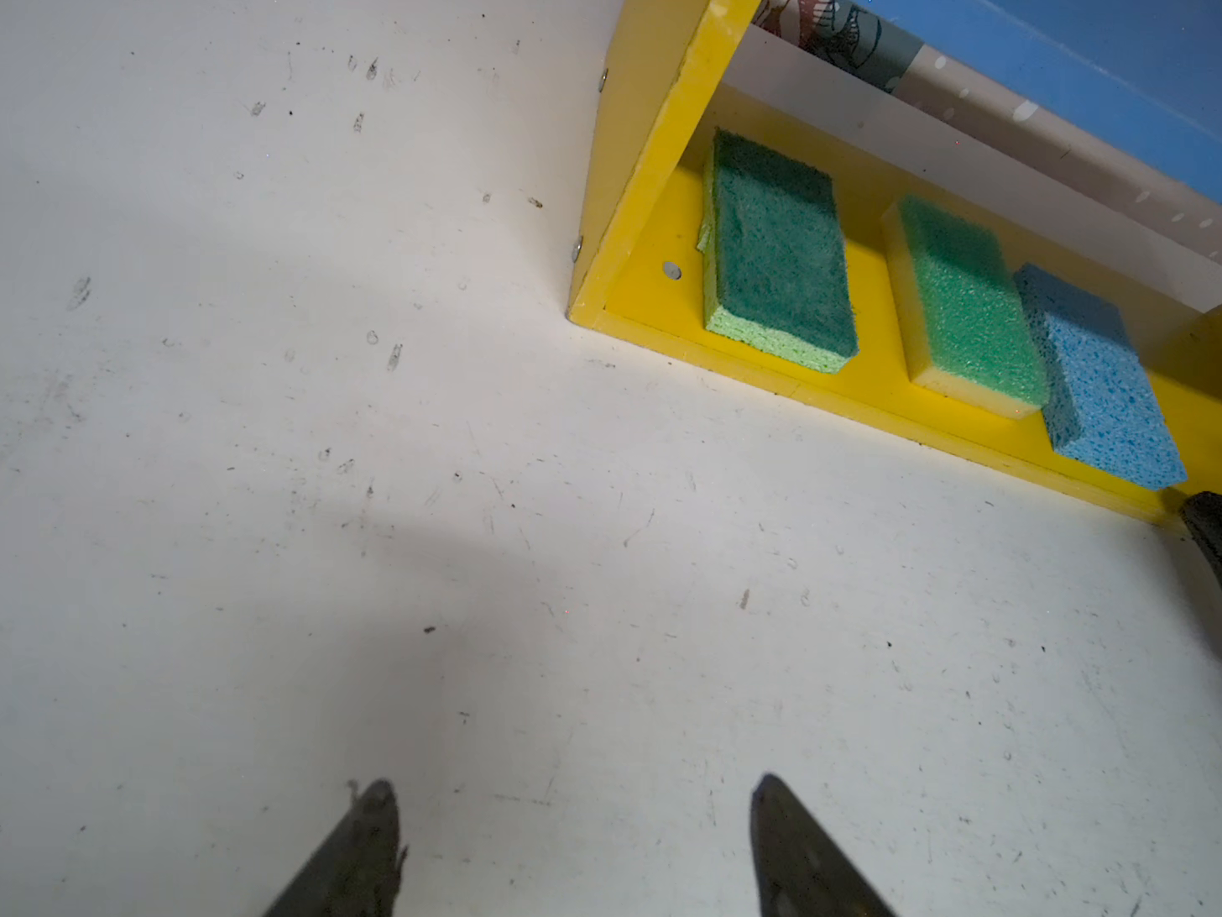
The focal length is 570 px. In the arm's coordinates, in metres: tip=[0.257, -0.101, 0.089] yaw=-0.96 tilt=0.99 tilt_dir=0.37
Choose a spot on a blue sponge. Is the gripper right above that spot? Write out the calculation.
Blue sponge: at (1104, 418)
Spot straight below the gripper: (478, 796)
Error right in the picture ≈ 0.317 m
Error up in the picture ≈ 0.167 m
Picture right, in the arm's axes = (cos(yaw), sin(yaw)) = (cos(-0.96), sin(-0.96)) = (0.574, -0.819)
Picture up, in the arm's axes = (-sin(yaw), cos(yaw)) = (0.819, 0.574)
Move = error right · picture right + error up · picture up = 0.317 · (0.574, -0.819) + 0.167 · (0.819, 0.574) = (0.319, -0.164) m
Target = tip + move = (0.257, -0.101) + (0.319, -0.164) = (0.576, -0.265) m
Length of the move = √(0.319² + (-0.164)²) = 0.359 m
Lined up (within 0.02 m)? 0.359 ≥ 0.02, so no
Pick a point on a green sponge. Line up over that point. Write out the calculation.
Green sponge: at (769, 236)
Spot straight below the gripper: (478, 796)
Error right in the picture ≈ 0.113 m
Error up in the picture ≈ 0.217 m
Picture right, in the arm's axes = (cos(yaw), sin(yaw)) = (cos(-0.96), sin(-0.96)) = (0.574, -0.819)
Picture up, in the arm's axes = (-sin(yaw), cos(yaw)) = (0.819, 0.574)
Move = error right · picture right + error up · picture up = 0.113 · (0.574, -0.819) + 0.217 · (0.819, 0.574) = (0.243, 0.032) m
Target = tip + move = (0.257, -0.101) + (0.243, 0.032) = (0.500, -0.069) m
Length of the move = √(0.243² + 0.032²) = 0.245 m
Lined up already (within 0.02 m)? 0.245 ≥ 0.02, so no
